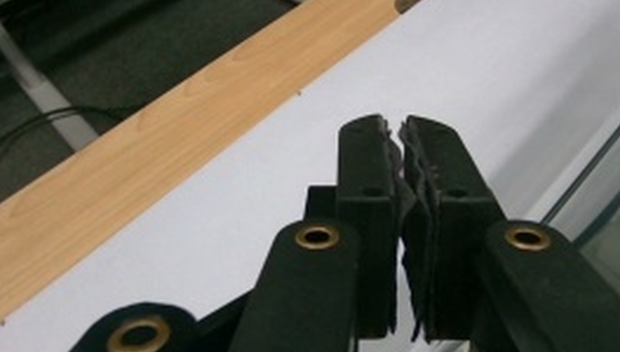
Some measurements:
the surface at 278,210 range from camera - 27.2cm.
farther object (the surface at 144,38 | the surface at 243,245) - The surface at 144,38.
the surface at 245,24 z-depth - 158.7cm.
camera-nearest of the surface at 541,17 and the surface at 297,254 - The surface at 297,254.
